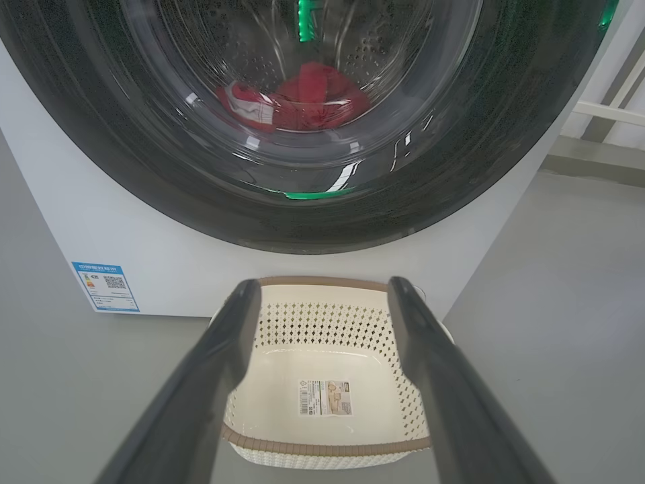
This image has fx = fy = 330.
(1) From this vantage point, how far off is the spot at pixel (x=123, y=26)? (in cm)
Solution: 27.6 cm.
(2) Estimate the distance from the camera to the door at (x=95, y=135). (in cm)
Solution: 29.9 cm.
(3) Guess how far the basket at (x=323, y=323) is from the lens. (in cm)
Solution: 53.6 cm.
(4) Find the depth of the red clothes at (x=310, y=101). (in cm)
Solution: 39.5 cm.
